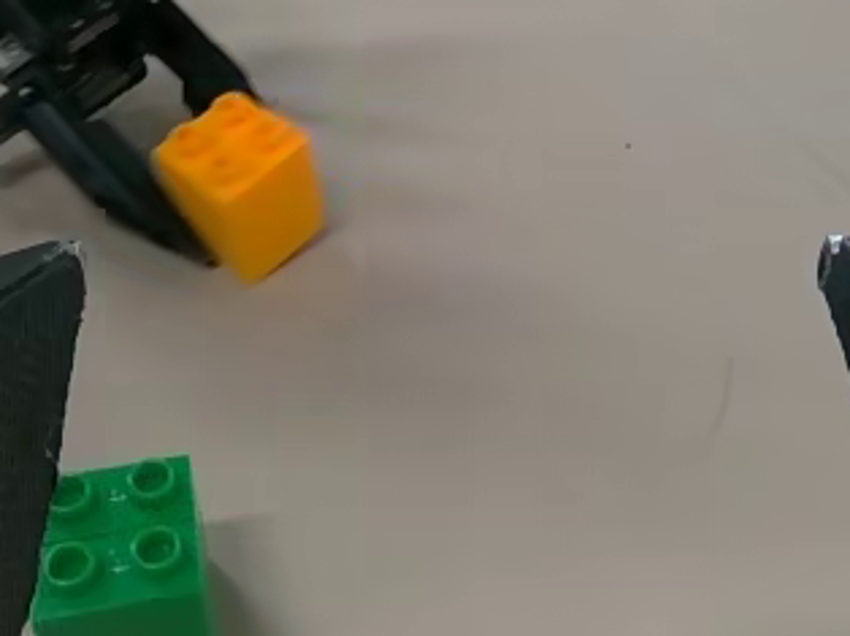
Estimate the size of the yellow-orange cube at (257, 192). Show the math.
True span ≈ 4.7 cm
Endpoints: (199, 117), (301, 248)
Span in pixels = √((301 − 199)² + (248 − 117)²) = 166 px
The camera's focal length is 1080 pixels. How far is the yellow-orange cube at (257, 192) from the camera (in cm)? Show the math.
Distance = focal length × true span / span in pixels = 1080 × 4.7 / 166 = 30.6 cm
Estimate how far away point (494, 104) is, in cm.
37.0
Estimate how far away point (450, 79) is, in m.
0.381
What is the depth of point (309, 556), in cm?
23.3
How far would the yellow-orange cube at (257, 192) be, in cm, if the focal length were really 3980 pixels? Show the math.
Distance = focal length × true span / span in pixels = 3980 × 4.7 / 166 = 112.7 cm
